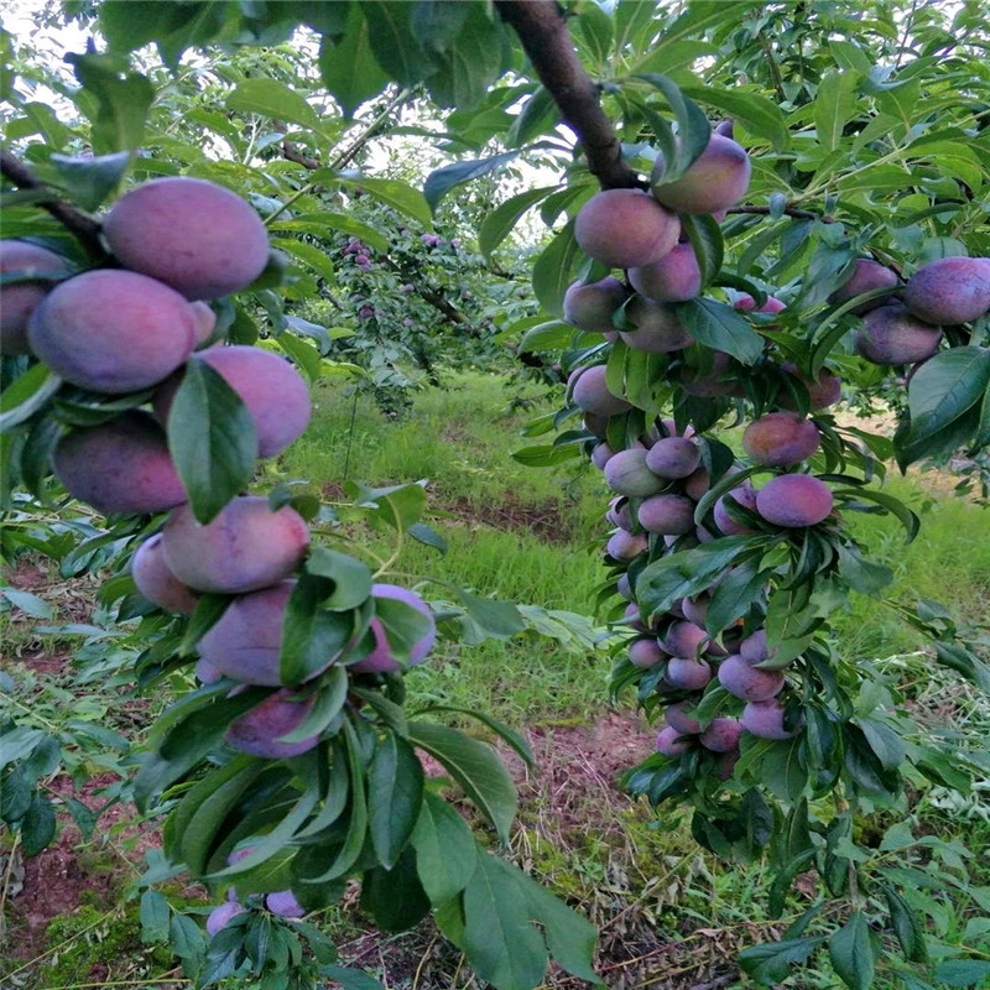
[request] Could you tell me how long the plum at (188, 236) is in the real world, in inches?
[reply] 2.0 in
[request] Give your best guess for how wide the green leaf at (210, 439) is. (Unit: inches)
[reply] 1.0 in
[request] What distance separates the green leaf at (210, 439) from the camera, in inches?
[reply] 12.3 in
